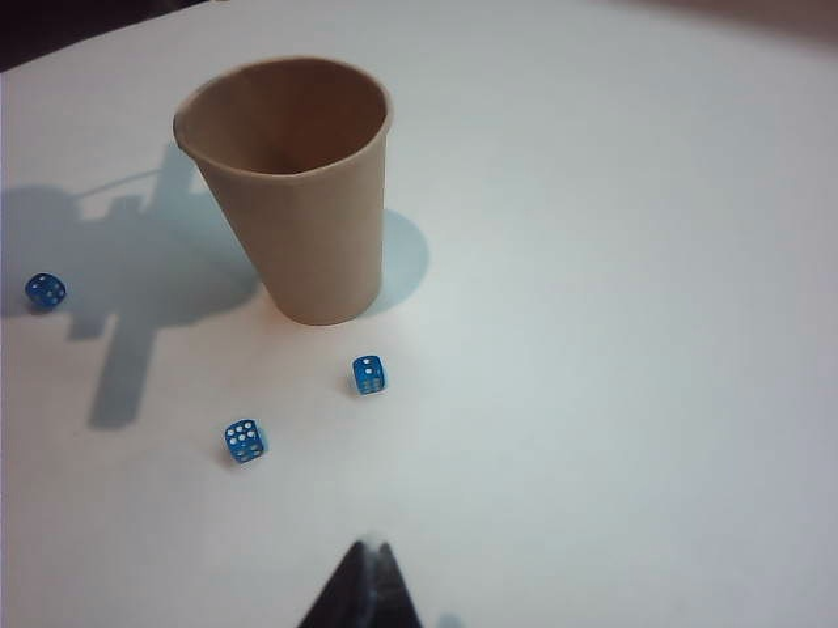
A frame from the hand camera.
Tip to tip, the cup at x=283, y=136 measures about 0.102 m.
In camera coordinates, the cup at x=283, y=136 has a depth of 0.255 m.
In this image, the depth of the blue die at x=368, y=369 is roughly 0.242 m.
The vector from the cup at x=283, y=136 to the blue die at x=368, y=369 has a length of 0.106 m.
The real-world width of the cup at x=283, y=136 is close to 0.067 m.
